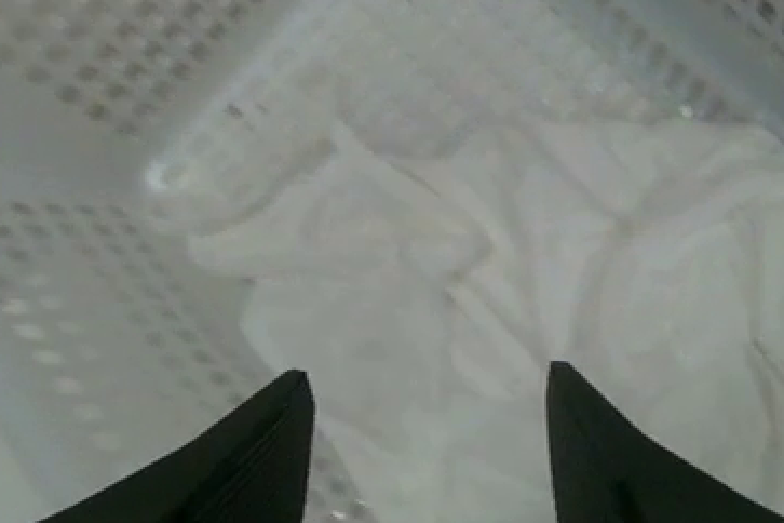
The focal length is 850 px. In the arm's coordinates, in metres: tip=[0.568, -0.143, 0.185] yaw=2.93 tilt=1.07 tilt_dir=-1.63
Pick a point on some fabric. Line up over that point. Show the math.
Fabric: at (737, 290)
Going straight down, the gripper lands at: (562, 405)
Error right in the image ≈ 0.060 m
Error up in the image ≈ 0.035 m
Image right, in the arm's axes = (cos(yaw), sin(yaw)) = (cos(2.93), sin(2.93)) = (-0.978, 0.210)
Image up, in the arm's axes = (-sin(yaw), cos(yaw)) = (-0.210, -0.978)
Move = error right * image right + error up * image up = 0.060 * (-0.978, 0.210) + 0.035 * (-0.210, -0.978) = (-0.066, -0.022) m
New position = tip + move = (0.568, -0.143) + (-0.066, -0.022) = (0.502, -0.165) m
Length of the move = sqrt((-0.066)^2 + (-0.022)^2) = 0.070 m
Lined up already (within 0.02 m)? 0.070 >= 0.02, so no
